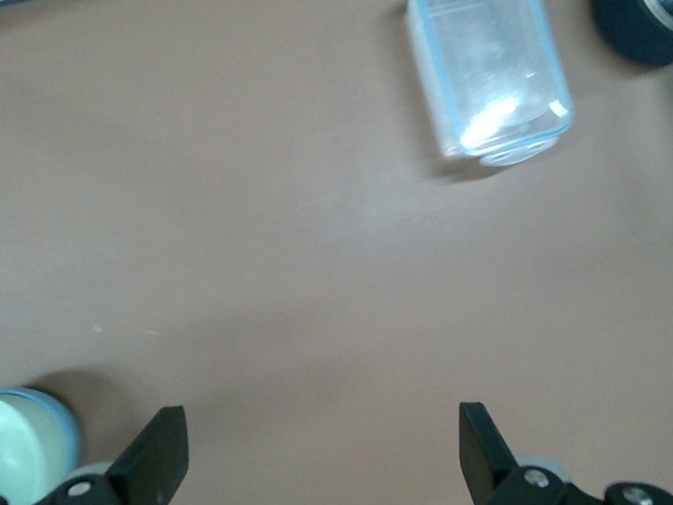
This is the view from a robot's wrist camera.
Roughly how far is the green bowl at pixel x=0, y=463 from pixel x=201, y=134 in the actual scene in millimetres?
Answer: 372 mm
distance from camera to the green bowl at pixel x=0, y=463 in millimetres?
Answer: 438 mm
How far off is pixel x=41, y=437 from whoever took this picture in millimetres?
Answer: 440 mm
